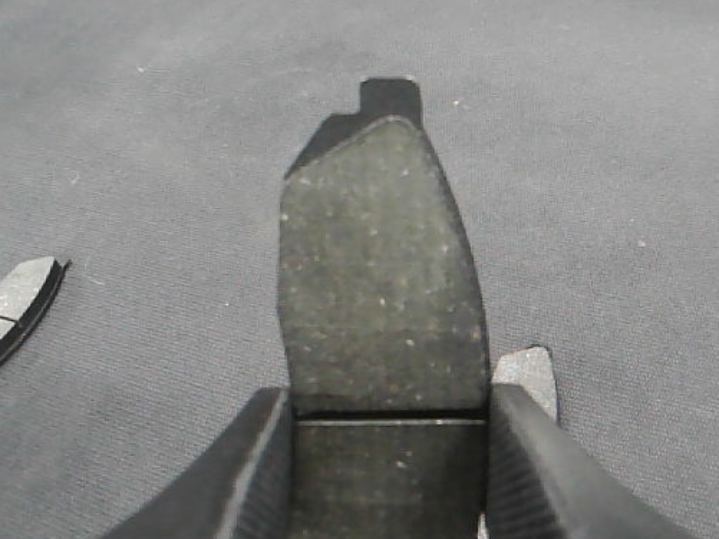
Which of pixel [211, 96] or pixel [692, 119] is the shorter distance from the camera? pixel [692, 119]
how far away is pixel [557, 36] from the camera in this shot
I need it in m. 0.552
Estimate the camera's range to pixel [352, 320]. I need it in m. 0.119
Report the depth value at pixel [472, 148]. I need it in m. 0.476
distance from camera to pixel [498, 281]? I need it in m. 0.396
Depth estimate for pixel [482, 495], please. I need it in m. 0.123
